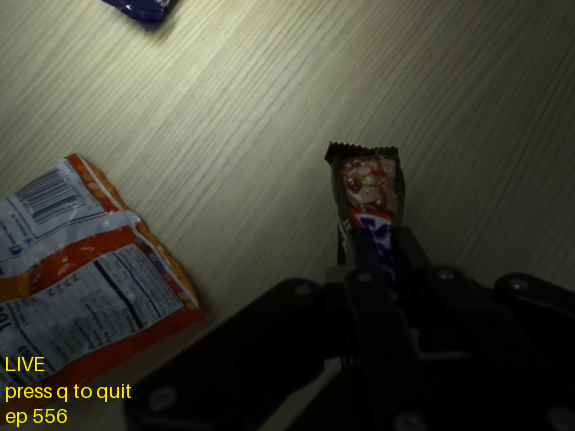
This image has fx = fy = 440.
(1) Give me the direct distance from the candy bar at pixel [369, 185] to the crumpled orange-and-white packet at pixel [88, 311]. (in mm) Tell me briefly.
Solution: approx 133 mm
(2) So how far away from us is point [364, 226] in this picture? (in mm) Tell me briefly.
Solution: Somewhere near 167 mm.
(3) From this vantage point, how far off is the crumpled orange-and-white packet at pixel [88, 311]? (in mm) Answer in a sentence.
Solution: Its depth is about 195 mm.
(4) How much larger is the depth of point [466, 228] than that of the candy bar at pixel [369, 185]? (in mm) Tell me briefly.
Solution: Close to 54 mm.
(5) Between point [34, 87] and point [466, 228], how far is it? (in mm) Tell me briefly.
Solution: Close to 268 mm.
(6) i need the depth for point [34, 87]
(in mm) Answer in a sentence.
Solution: That's 275 mm.
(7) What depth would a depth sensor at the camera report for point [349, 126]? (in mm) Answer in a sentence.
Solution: I'd estimate 249 mm.
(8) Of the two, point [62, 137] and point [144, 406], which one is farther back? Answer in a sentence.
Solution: Point [62, 137] is the more distant one.
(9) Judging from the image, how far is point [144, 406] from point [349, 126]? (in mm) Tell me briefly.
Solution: 197 mm or so.
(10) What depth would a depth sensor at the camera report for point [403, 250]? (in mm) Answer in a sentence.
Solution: Point [403, 250] sits about 146 mm away.
